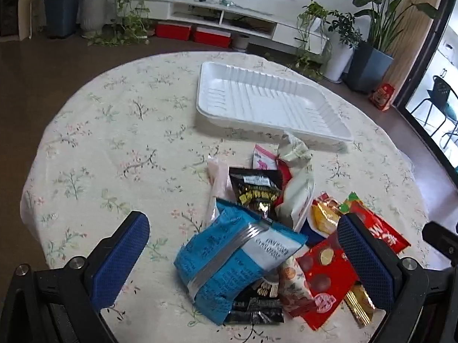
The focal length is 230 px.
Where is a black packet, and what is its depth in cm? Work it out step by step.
Position in the image: (256, 190)
Edge pixels: (233, 192), (281, 194)
Size in pixels = √((281 - 233)² + (194 - 192)²) = 48 px
Physical size ≈ 4.5 cm
Depth = focal length · physical size / size in pixels = 230 · 4.5 / 48 = 21.6 cm
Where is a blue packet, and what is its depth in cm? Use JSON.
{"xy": [235, 256], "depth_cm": 14.6}
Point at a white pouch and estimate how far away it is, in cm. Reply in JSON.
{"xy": [300, 186], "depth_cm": 21.8}
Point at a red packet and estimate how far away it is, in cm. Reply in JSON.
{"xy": [324, 279], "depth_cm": 15.5}
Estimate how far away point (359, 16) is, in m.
1.919
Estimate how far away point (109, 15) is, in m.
1.646
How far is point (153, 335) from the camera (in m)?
0.120
